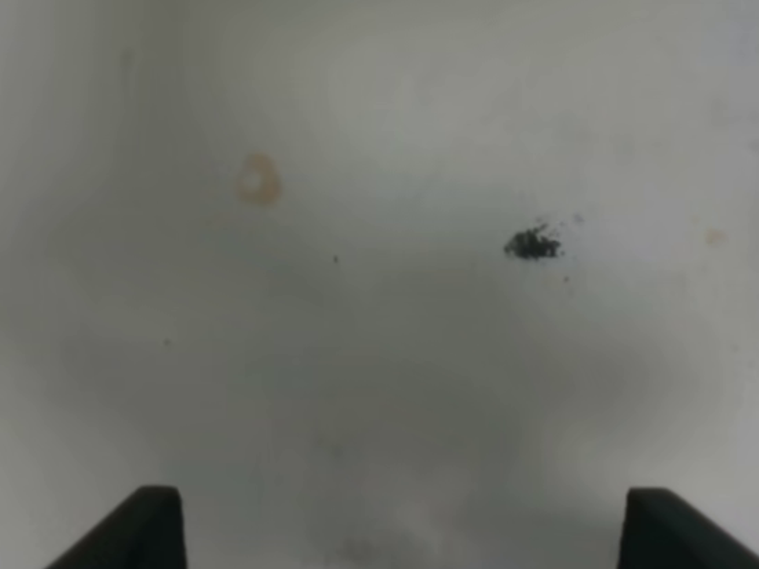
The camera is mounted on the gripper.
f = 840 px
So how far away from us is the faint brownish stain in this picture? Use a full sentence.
Along the camera's viewing axis, the faint brownish stain is 190 millimetres out.
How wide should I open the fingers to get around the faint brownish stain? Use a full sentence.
Width-wise, the faint brownish stain comes in at 10 millimetres.
